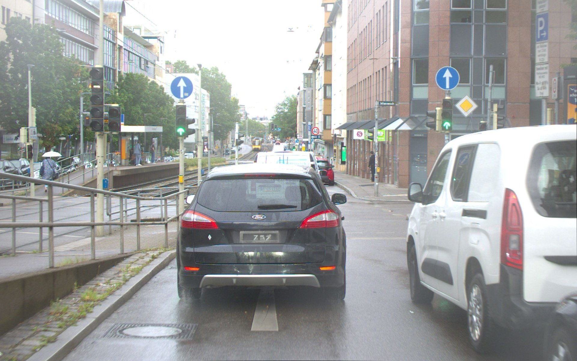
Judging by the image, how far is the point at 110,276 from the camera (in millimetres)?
12402

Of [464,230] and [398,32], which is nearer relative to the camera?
[464,230]

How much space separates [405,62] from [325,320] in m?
40.8

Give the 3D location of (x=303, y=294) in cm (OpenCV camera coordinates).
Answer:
(17, 114, 1000)

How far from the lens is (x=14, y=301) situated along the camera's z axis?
27.5 ft

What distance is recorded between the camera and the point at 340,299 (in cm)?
1009

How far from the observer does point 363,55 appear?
3020 inches

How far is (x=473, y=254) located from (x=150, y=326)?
3084 mm

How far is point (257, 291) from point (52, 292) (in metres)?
2.03

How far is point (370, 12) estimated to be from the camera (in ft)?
231

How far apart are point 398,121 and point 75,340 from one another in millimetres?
39472

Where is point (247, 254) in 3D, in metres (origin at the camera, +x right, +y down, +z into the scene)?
(-0.38, 0.75, 9.99)

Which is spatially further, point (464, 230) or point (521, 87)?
point (521, 87)

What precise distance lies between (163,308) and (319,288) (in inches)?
61.8

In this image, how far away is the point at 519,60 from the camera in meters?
45.2

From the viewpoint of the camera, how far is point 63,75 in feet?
242

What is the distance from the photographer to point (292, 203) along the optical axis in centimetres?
1012

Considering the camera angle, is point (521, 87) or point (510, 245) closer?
point (510, 245)

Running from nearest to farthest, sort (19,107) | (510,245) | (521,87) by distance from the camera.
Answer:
(510,245) → (521,87) → (19,107)

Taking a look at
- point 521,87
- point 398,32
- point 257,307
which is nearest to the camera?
point 257,307

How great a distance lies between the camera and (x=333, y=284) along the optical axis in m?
10.1

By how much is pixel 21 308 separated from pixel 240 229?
2.34 m

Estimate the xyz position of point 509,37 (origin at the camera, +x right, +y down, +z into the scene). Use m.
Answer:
(9.82, -6.09, 45.40)
